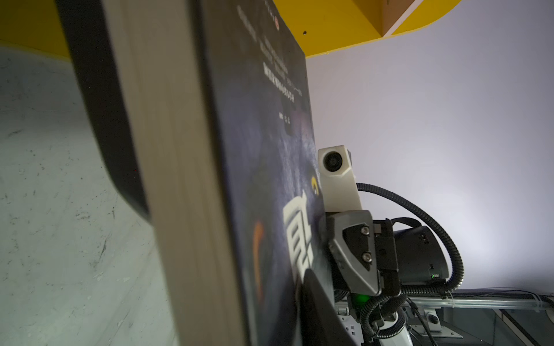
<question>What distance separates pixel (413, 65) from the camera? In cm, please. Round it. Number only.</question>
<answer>53</answer>
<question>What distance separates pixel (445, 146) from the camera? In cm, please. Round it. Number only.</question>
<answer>56</answer>
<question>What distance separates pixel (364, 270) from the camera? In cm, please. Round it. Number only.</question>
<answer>15</answer>
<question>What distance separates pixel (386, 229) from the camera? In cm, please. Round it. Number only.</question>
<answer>19</answer>
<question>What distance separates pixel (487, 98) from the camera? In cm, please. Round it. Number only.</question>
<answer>51</answer>
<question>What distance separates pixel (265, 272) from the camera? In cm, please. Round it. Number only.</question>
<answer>5</answer>
